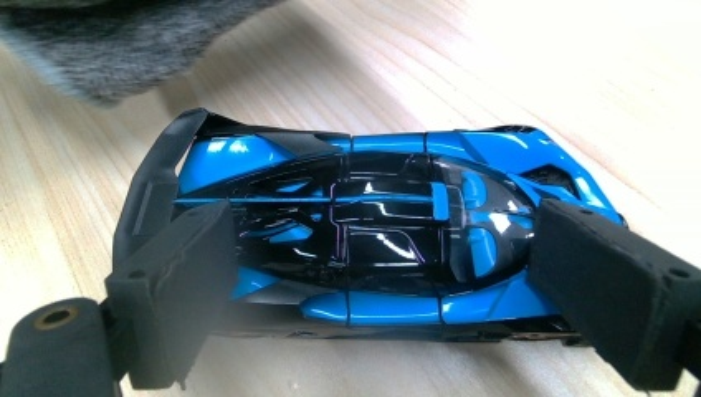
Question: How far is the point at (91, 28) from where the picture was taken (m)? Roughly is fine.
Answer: 0.12

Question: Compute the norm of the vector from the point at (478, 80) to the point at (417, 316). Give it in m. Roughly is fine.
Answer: 0.12

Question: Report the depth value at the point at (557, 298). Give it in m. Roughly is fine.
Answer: 0.08

